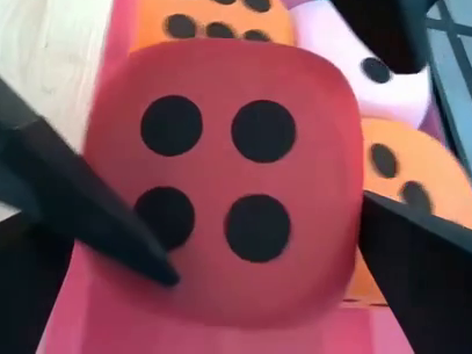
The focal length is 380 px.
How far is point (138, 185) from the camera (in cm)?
9.5
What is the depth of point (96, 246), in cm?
7.8
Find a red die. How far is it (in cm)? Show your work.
Position in the image: (222, 167)
Opposite edges: (223, 40), (223, 324)
Span in the image = 324 - 40 = 284 px
True span ≈ 7.2 cm
Distance from the camera = focal length * true span / span in the image = 380 * 7.2 / 284 = 9.6 cm
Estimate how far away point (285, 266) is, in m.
0.089
